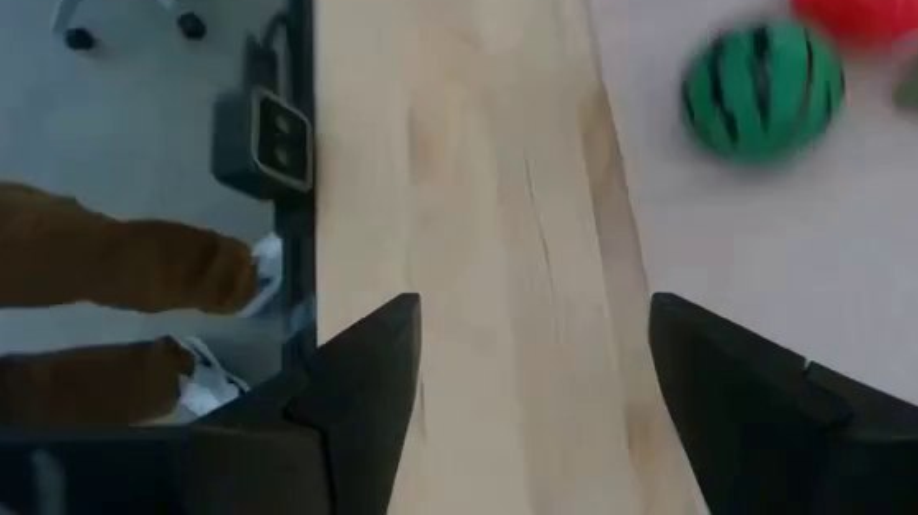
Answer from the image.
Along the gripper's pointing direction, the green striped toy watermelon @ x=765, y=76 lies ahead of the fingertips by 109 mm.
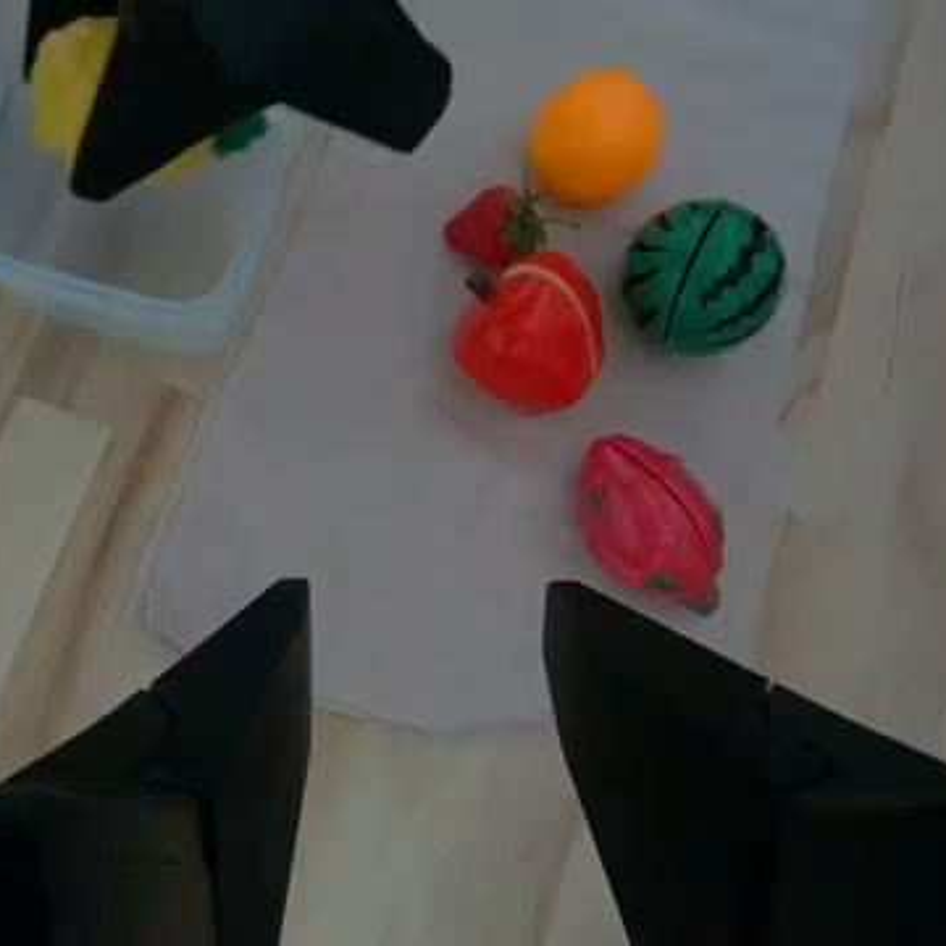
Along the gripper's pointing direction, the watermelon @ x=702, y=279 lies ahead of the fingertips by 234 mm.
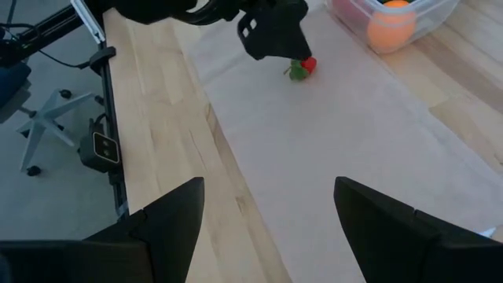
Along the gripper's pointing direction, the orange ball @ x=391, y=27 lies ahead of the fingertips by 235 mm.
